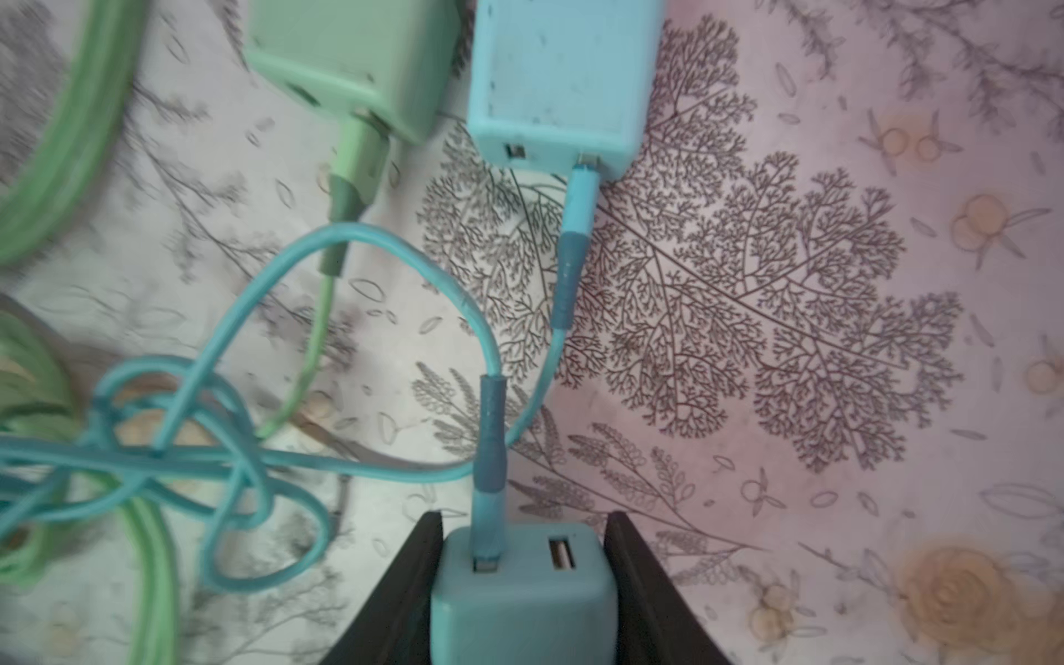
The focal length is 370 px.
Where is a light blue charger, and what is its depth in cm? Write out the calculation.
Position in the image: (568, 80)
Opposite edges: (471, 74), (650, 91)
Apparent size = sqrt((650 - 471)**2 + (91 - 74)**2) = 180 px
Actual size ~ 4.0 cm
Depth = focal length * actual size / apparent size = 370 * 4.0 / 180 = 8.2 cm
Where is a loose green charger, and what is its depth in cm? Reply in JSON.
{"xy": [356, 64], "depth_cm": 8.3}
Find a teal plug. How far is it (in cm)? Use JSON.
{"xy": [521, 599], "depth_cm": 7.3}
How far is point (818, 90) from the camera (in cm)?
10.2
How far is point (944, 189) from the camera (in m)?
0.101
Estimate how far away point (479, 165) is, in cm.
10.7
